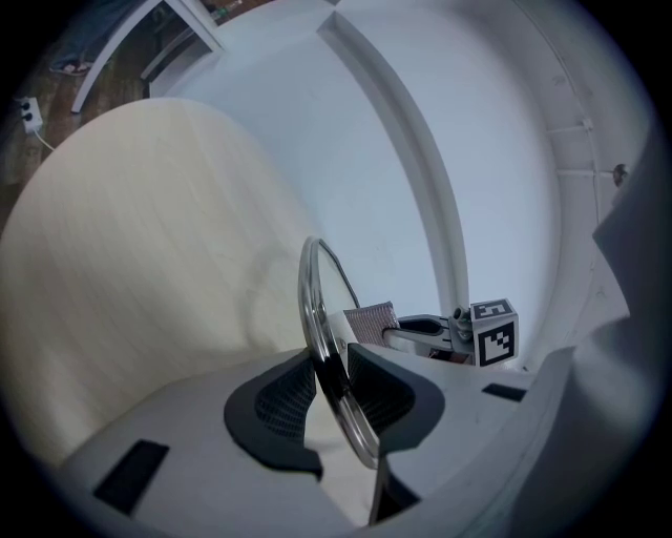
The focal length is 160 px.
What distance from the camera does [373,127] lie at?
0.71 metres

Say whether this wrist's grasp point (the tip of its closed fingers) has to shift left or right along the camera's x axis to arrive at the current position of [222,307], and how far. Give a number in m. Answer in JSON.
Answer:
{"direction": "left", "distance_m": 0.091}

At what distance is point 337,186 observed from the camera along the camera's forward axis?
31.70 inches

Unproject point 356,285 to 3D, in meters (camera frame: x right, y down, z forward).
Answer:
(0.135, 0.114, 0.986)

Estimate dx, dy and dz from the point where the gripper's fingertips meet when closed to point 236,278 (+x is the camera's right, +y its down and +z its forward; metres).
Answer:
(-0.096, -0.043, 0.019)

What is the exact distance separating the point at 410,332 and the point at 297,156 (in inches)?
36.73

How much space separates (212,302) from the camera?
95mm

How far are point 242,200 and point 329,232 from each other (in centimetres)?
70.8

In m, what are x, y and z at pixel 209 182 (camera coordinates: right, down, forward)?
(-0.132, -0.089, 0.129)

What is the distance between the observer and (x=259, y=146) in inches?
14.42

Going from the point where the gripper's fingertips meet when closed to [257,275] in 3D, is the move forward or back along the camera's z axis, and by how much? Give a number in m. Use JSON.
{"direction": "forward", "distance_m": 0.052}

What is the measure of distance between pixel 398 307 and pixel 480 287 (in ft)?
2.02

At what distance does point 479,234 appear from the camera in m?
0.76

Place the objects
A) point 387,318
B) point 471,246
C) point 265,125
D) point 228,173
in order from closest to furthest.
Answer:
point 228,173 < point 387,318 < point 265,125 < point 471,246

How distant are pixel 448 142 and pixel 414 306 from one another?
1.05 meters

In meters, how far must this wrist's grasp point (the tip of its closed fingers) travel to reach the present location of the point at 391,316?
0.15

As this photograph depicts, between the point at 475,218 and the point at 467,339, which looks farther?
the point at 475,218

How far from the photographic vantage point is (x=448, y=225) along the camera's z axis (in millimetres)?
840

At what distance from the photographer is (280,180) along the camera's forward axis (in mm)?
443

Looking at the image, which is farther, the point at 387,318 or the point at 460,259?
the point at 460,259

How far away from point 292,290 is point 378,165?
0.87m

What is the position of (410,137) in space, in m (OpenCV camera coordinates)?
(0.438, -0.763, 0.722)

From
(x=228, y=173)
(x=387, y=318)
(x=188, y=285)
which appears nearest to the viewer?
(x=188, y=285)

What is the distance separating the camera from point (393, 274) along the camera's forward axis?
974 millimetres

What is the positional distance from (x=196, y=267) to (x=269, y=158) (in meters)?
0.49

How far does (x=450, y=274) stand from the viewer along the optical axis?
3.263 ft
